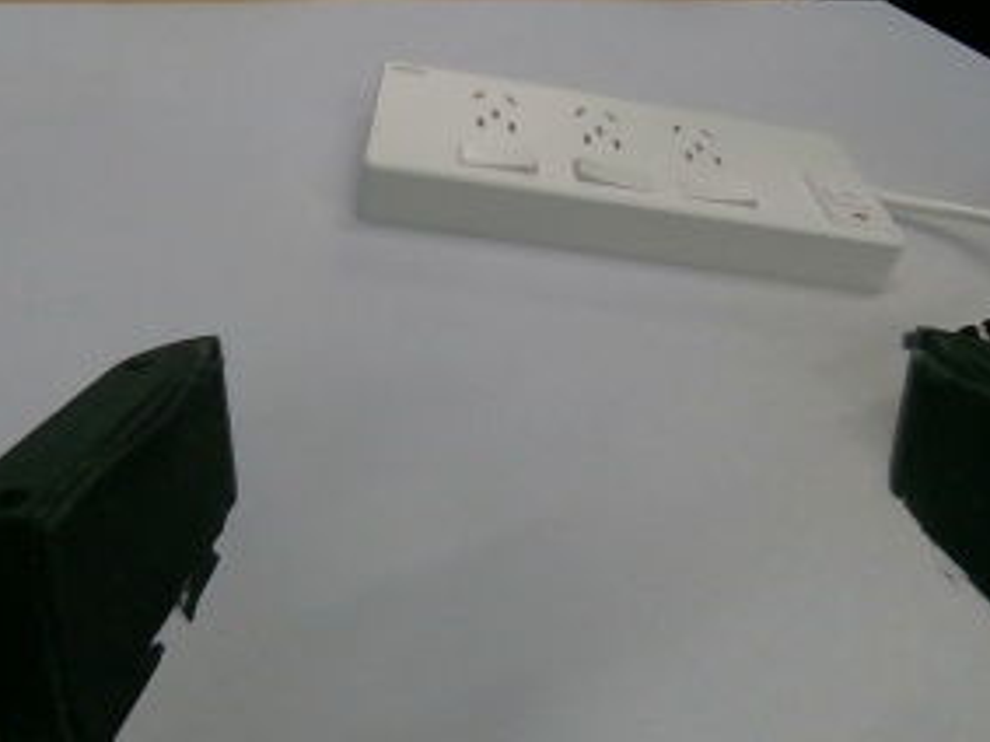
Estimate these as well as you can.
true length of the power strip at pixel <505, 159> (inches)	8.2
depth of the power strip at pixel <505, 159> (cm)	28.2
